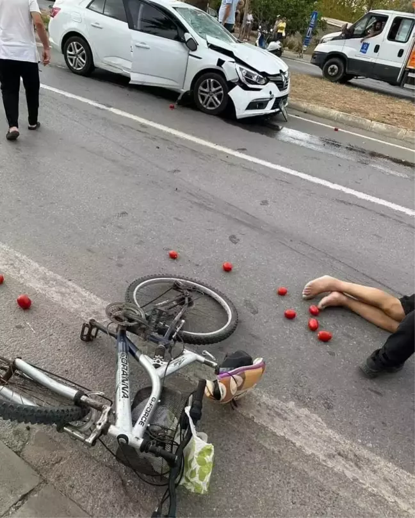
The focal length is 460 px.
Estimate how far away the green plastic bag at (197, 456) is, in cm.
201.6
